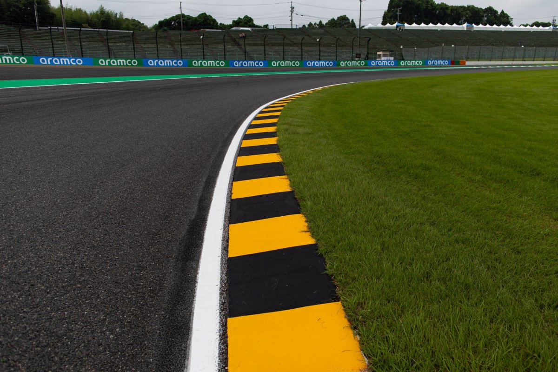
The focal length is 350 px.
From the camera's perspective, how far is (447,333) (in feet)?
5.25

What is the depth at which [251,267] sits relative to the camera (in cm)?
228

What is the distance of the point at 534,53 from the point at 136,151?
6674 cm

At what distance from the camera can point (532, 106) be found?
9.05 meters

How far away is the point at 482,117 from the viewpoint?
7367 millimetres

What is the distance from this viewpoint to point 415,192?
3.34m

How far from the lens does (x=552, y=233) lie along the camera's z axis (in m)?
2.57

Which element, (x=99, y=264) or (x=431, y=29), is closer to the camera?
(x=99, y=264)

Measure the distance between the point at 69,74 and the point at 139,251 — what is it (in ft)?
59.1

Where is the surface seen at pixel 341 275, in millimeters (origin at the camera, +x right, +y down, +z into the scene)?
(367, 525, 2074)

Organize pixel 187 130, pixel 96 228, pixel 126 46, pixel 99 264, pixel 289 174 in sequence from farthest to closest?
1. pixel 126 46
2. pixel 187 130
3. pixel 289 174
4. pixel 96 228
5. pixel 99 264

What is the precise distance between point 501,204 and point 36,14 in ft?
248

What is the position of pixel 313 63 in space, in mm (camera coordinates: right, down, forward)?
(3677, -13183, 38031)

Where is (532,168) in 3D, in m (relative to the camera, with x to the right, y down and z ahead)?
(2.90, -0.20, 4.04)

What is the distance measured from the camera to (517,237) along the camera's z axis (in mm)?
2498

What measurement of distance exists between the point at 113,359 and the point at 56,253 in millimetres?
1110

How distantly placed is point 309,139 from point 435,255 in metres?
3.53

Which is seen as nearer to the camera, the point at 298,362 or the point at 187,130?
the point at 298,362

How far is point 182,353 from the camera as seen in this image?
5.27 feet

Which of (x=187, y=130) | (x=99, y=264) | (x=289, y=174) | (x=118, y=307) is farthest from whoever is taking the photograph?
(x=187, y=130)

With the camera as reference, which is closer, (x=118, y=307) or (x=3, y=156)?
(x=118, y=307)

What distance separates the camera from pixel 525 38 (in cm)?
6950

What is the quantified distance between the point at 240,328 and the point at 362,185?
6.92ft
